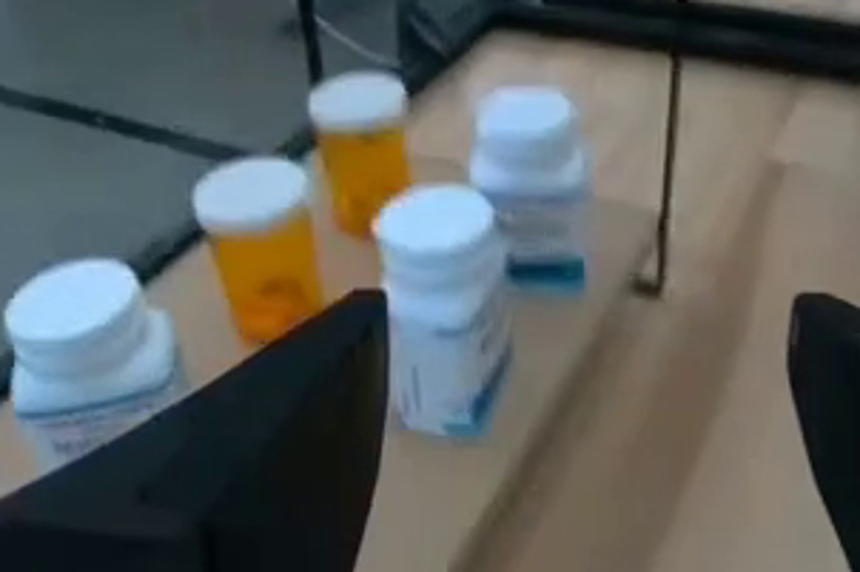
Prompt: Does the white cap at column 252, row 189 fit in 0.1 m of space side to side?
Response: yes

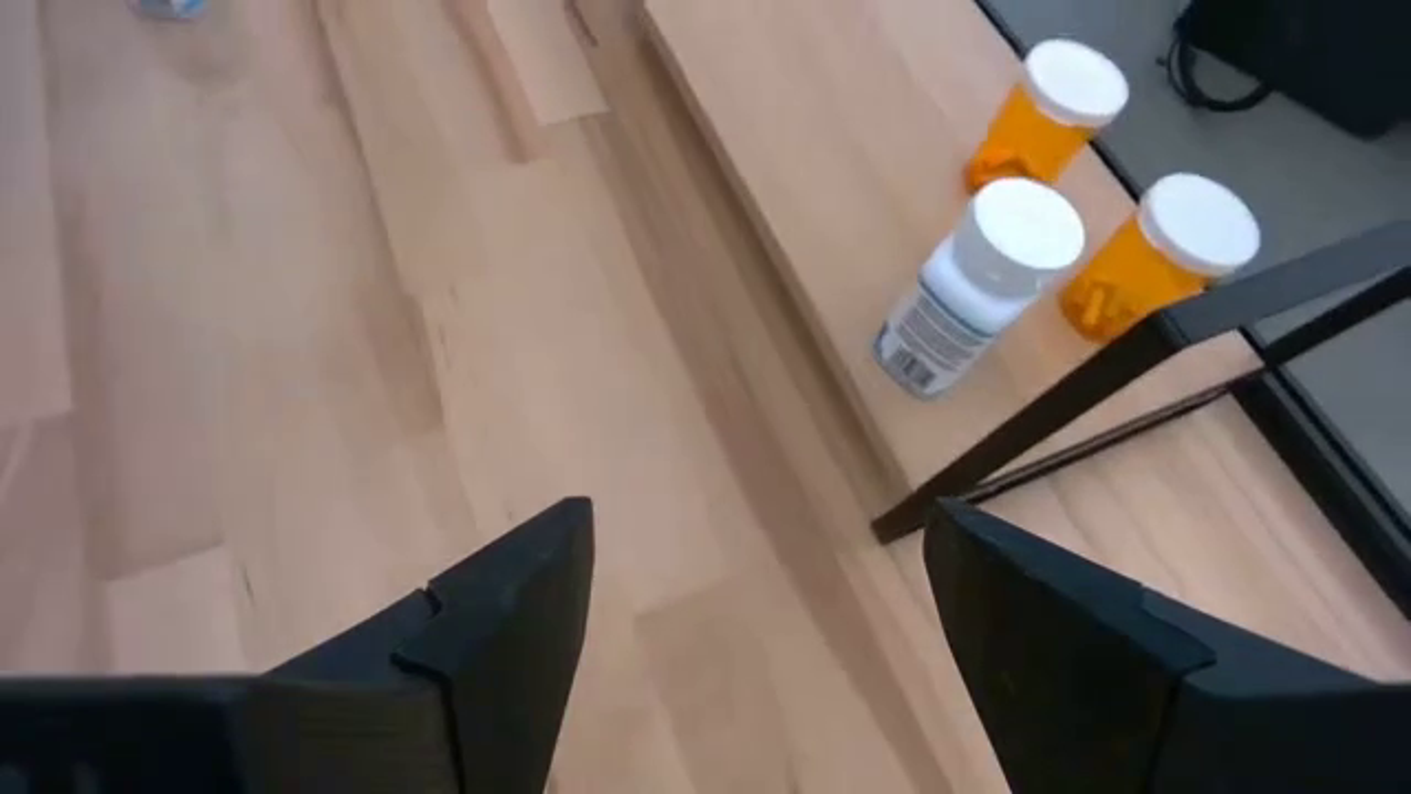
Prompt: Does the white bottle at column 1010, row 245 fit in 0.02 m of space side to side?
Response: no

